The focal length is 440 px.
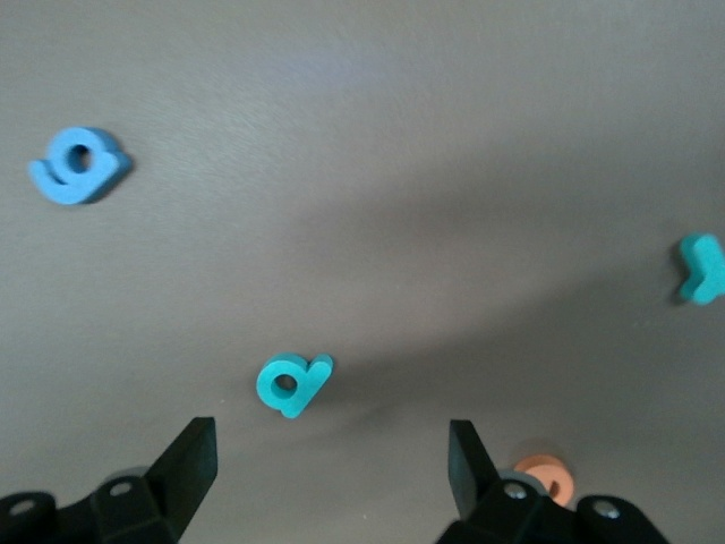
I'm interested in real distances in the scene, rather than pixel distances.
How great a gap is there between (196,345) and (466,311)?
0.120 meters

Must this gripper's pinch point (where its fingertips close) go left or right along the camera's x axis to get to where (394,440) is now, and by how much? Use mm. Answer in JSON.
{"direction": "right", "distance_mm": 24}

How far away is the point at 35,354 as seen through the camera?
20.2cm

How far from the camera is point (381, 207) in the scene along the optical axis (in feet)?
0.585

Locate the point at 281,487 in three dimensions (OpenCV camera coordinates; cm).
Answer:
(-4.0, 10.3, 21.0)

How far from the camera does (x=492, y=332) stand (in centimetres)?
18.7

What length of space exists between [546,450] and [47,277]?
0.237 m

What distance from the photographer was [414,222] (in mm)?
179

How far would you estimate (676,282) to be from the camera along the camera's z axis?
0.178m

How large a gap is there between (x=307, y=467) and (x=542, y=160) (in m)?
0.171

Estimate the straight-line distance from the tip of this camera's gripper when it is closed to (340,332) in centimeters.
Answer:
4.4

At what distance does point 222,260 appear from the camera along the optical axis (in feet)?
0.613

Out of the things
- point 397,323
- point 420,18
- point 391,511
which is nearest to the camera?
point 420,18

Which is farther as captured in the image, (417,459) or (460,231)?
(417,459)

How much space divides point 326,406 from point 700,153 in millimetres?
184

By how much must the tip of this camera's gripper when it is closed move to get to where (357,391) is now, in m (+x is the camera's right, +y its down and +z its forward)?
(0.007, -0.007, 0.033)

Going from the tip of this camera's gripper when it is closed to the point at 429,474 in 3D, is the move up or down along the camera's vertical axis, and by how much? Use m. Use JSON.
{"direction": "down", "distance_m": 0.034}

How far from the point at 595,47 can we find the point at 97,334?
23.8 centimetres

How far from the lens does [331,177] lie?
177 millimetres

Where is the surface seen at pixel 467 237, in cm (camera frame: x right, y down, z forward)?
(4.2, -1.5, 17.9)

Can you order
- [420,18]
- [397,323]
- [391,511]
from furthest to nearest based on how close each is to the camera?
[391,511] > [397,323] > [420,18]

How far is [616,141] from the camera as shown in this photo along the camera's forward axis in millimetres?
167

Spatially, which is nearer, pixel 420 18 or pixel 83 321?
pixel 420 18

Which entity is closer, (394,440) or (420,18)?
(420,18)

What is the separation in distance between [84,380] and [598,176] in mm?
242

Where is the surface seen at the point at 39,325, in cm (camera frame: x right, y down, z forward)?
(-14.9, 2.4, 19.9)

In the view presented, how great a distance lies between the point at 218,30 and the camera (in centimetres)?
16.7
